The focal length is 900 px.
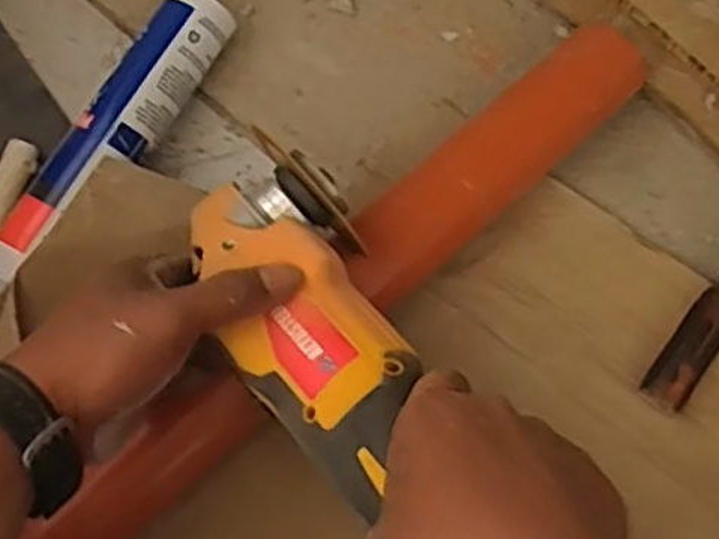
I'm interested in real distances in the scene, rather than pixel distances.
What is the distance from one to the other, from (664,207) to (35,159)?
40.9 centimetres

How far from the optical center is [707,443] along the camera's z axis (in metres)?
0.522

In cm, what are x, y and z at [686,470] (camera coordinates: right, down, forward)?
(19.1, 11.7, 51.8)

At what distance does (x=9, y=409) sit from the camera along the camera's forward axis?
364 millimetres

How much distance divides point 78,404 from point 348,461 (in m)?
0.115

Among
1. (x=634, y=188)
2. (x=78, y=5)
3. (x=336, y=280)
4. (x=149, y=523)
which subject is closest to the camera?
(x=336, y=280)

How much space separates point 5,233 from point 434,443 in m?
0.340

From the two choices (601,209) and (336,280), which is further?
(601,209)

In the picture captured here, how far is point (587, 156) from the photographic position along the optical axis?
58.2 centimetres

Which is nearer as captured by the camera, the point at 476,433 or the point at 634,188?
the point at 476,433

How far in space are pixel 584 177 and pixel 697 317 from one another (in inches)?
4.60

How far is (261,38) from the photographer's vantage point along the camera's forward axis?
62.3cm

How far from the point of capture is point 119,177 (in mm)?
533

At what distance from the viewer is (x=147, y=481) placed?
1.664 feet

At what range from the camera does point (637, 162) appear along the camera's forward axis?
581mm

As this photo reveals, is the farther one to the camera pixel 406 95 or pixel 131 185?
pixel 406 95

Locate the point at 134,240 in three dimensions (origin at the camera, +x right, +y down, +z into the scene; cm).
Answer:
(-13.2, -1.7, 53.6)

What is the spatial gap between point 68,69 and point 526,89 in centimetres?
32.1

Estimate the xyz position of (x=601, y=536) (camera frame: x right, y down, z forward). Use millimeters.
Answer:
(77, 85, 285)

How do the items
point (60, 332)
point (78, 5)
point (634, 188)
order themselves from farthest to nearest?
point (78, 5), point (634, 188), point (60, 332)

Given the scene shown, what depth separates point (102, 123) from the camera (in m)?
0.562

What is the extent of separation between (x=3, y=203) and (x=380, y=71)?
10.20 inches

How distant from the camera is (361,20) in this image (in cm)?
61.7
